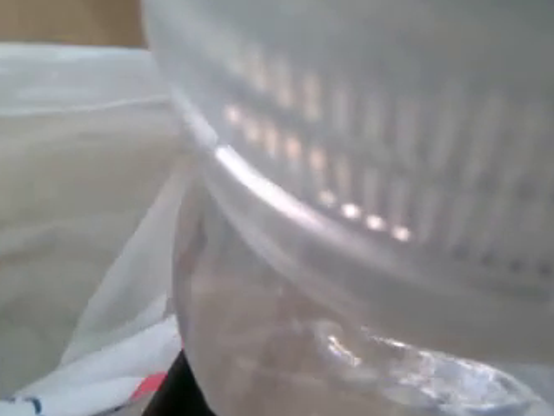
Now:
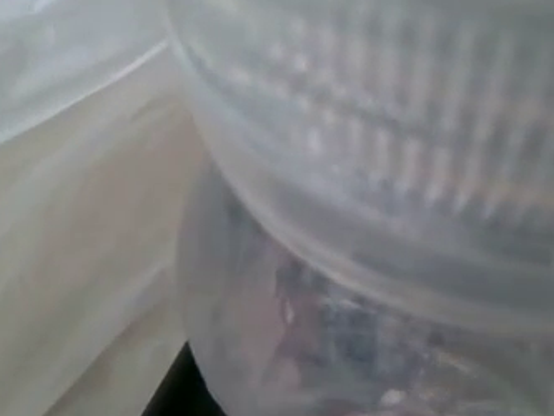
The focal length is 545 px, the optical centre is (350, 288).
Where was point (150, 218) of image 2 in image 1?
[65, 198]
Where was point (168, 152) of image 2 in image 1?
[94, 165]
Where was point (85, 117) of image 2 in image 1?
[52, 128]
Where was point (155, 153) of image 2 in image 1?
[85, 163]
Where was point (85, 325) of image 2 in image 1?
out of view
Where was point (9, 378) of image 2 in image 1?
out of view
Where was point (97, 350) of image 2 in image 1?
out of view
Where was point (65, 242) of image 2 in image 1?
[6, 189]
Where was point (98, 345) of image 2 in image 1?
out of view
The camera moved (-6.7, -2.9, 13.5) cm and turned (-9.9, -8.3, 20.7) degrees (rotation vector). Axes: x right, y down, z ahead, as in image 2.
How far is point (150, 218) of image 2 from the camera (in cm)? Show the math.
Same point in image 1: (65, 198)
Lens distortion: small
Without the rotation = (65, 198) rotated by (9.9, 8.3, -20.7) degrees = (123, 200)
Disparity in x = 123 - 150 = -27 px
Pixels from centre = 123 - 350 = -227 px
Depth = (focal length * move right - pixels from centre * move ahead) / disparity = (545 * (-6.7) - (-227) * 13.5) / (-27) = (-3651.5 - (-3064.5)) / (-27) = -587 / (-27) = 21.7 cm
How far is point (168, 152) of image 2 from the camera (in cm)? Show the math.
Same point in image 1: (94, 165)
Lens distortion: small
Without the rotation = (94, 165) rotated by (9.9, 8.3, -20.7) degrees = (133, 159)
Disparity in x = 133 - 168 = -35 px
Pixels from centre = 133 - 350 = -217 px
Depth = (focal length * move right - pixels from centre * move ahead) / disparity = (545 * (-6.7) - (-217) * 13.5) / (-35) = (-3651.5 - (-2929.5)) / (-35) = -722 / (-35) = 20.6 cm
